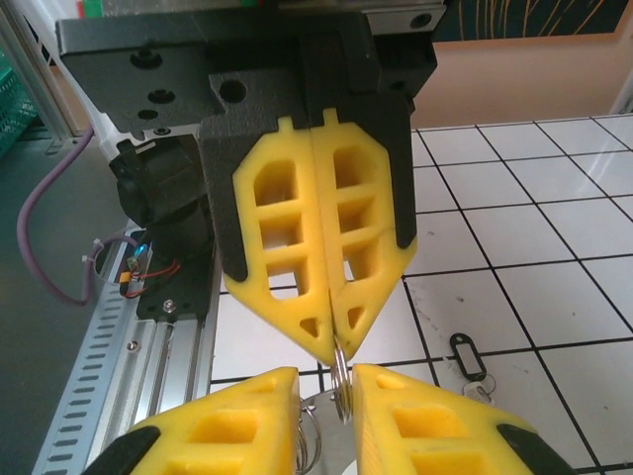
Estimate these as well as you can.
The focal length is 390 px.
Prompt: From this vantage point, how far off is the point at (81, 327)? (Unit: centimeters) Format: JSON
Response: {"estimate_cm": 39.1}

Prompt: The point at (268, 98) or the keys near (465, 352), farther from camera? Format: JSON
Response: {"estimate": "keys near (465, 352)"}

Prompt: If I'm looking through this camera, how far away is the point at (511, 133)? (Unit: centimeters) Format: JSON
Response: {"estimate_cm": 62.9}

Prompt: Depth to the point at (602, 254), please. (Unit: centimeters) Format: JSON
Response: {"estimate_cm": 43.8}

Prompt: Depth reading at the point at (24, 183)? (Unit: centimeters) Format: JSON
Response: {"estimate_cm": 56.6}

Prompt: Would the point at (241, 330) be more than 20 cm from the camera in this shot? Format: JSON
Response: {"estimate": true}

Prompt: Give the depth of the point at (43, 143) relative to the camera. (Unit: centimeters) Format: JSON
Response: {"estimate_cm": 64.4}

